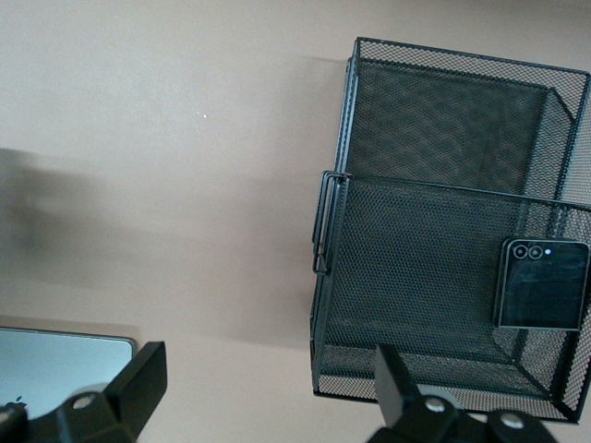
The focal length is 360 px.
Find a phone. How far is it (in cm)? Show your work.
Location: (542, 272)
Endpoints: (539, 327), (543, 239)
Size in pixels = √((543 − 539)² + (327 − 239)²) = 88 px
True size ≈ 8.1 cm
Distance from the camera = focal length × true size / size in pixels = 360 × 8.1 / 88 = 33.1 cm
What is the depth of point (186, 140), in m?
0.430
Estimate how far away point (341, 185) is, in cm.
30.1
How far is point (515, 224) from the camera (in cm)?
44.5
